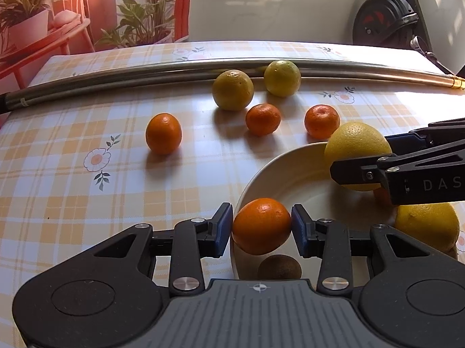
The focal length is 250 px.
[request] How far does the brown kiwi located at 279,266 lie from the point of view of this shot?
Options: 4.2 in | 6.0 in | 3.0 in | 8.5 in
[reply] 6.0 in
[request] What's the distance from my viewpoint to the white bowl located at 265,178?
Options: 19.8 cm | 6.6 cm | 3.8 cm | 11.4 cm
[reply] 19.8 cm
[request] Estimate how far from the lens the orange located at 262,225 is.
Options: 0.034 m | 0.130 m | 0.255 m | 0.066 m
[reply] 0.130 m
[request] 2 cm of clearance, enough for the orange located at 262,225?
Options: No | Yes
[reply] No
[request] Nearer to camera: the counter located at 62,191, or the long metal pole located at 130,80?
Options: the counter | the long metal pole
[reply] the counter
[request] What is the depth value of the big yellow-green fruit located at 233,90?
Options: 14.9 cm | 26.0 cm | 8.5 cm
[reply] 26.0 cm
